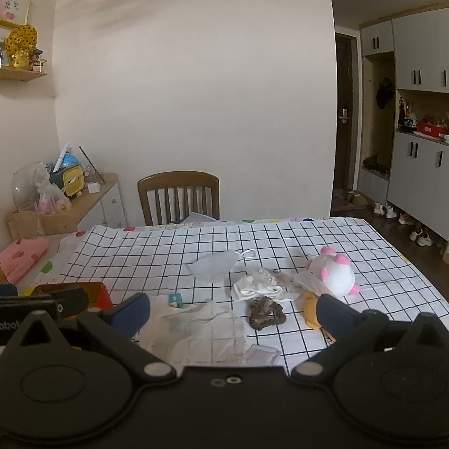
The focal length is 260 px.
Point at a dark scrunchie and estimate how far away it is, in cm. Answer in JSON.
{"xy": [266, 313], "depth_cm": 44.3}
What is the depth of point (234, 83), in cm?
119.0
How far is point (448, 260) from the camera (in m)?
1.679
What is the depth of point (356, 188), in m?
3.101
